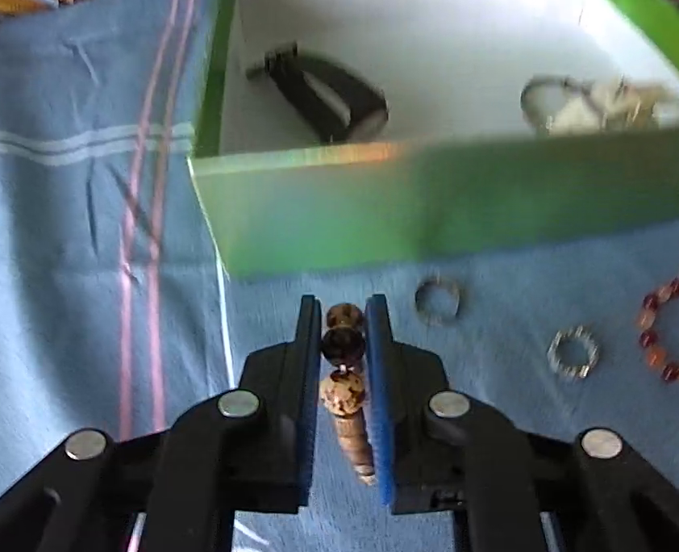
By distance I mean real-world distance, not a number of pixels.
A straight line from the point at [294, 195] to the point at [248, 97] would be 142 millimetres long.
The difference in camera distance, the point at [248, 97] minus the point at [609, 198], is 84 millimetres.
The distance from the camera to the point at [294, 195] is 169 millimetres.
The point at [93, 268] lies at roughly 218 millimetres from the camera.
The vector from the point at [93, 268] to the point at [234, 73] has a length of 131 millimetres.
